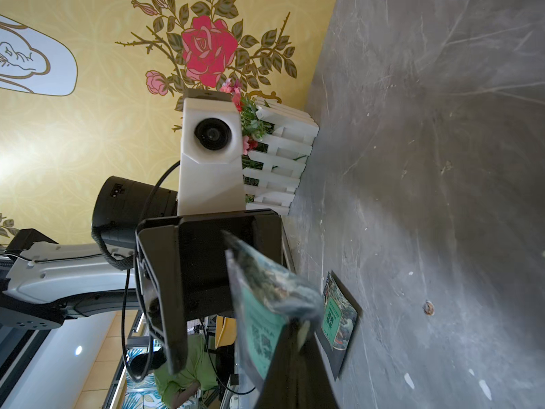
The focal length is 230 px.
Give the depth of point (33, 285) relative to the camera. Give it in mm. Approximately 321 millimeters
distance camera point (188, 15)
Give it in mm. Approximately 488 millimeters
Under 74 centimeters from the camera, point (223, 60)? Yes
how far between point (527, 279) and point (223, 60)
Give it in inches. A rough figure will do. Approximately 23 inches
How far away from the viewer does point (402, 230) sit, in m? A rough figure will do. Approximately 0.21 meters
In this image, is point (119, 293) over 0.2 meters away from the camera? Yes
